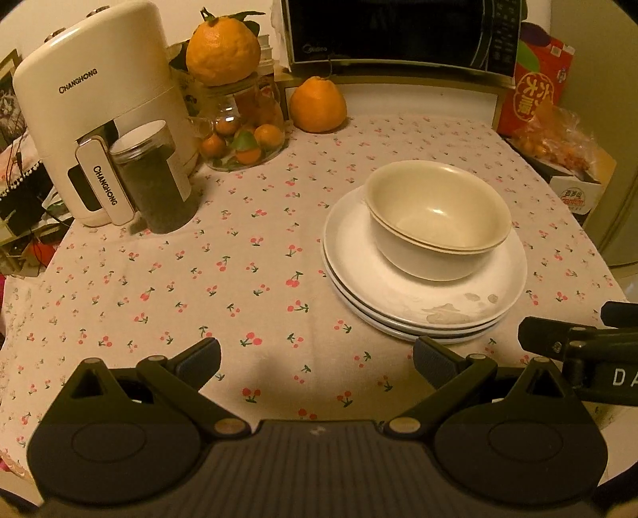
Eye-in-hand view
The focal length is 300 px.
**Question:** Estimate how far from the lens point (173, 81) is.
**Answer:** 12.1in.

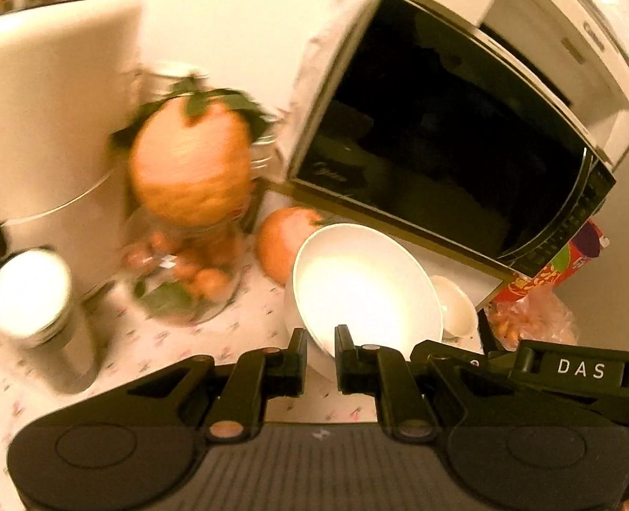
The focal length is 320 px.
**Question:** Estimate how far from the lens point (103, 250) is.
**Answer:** 10.1in.

